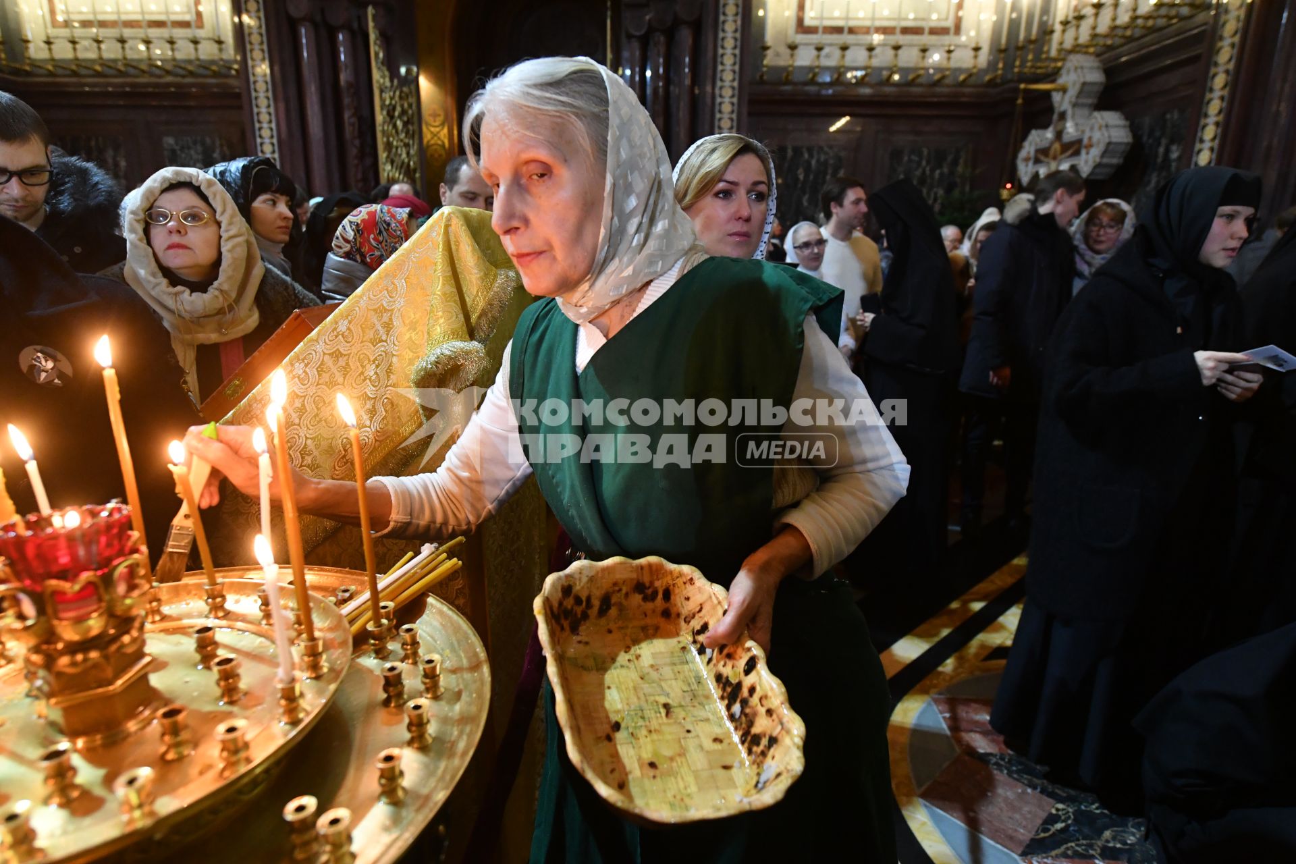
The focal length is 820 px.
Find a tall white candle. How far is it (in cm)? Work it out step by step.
Location: (275, 607)
Endpoints: (260, 534), (289, 683)
Span in pixels = sqrt((289 - 260)^2 + (683 - 534)^2) = 152 px
Actual span ≈ 14.6 cm
Depth = focal length * actual span / span in pixels = 820 * 14.6 / 152 = 78.8 cm
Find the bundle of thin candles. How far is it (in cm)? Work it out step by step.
Location: (406, 582)
Endpoints: (347, 621), (463, 541)
Span in pixels = sqrt((463 - 347)^2 + (621 - 541)^2) = 141 px
Actual span ≈ 18.3 cm
Depth = focal length * actual span / span in pixels = 820 * 18.3 / 141 = 106.4 cm
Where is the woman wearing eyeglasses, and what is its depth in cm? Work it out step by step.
Location: (201, 276)
Endpoints: (154, 175), (243, 362)
Span in pixels = sqrt((243 - 154)^2 + (362 - 175)^2) = 207 px
Actual span ≈ 42.9 cm
Depth = focal length * actual span / span in pixels = 820 * 42.9 / 207 = 169.9 cm
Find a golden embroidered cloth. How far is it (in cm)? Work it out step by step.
Location: (372, 368)
Endpoints: (245, 562), (491, 231)
Span in pixels = sqrt((491 - 245)^2 + (562 - 231)^2) = 412 px
Actual span ≈ 72.4 cm
Depth = focal length * actual span / span in pixels = 820 * 72.4 / 412 = 144.1 cm
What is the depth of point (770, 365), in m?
1.07
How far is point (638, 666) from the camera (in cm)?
101.4
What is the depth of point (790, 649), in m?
1.10
